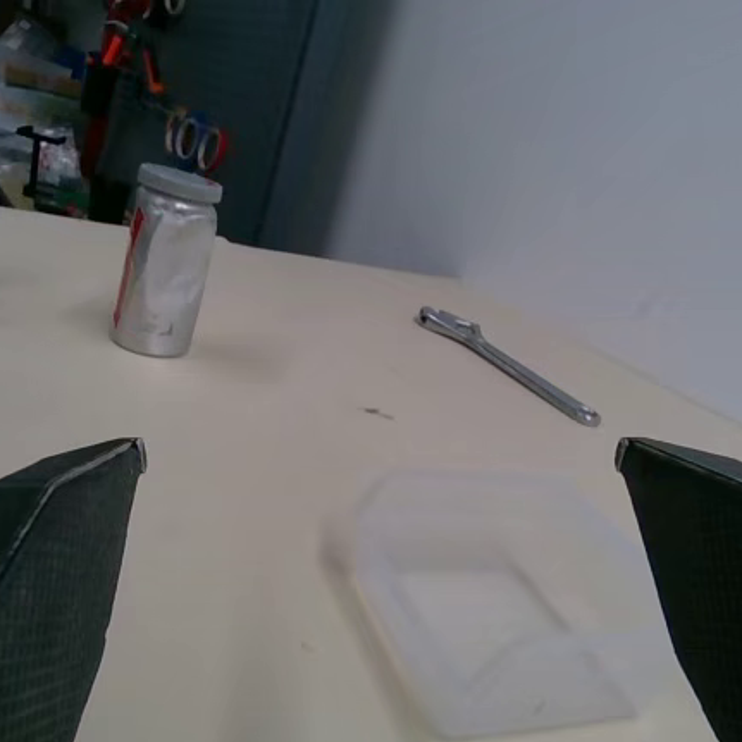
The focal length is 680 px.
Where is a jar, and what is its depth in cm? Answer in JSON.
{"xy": [174, 224], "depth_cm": 40.3}
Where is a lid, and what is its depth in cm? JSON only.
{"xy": [181, 185], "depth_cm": 39.4}
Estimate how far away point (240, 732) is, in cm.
20.2
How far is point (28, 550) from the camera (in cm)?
6.5
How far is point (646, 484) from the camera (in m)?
0.094
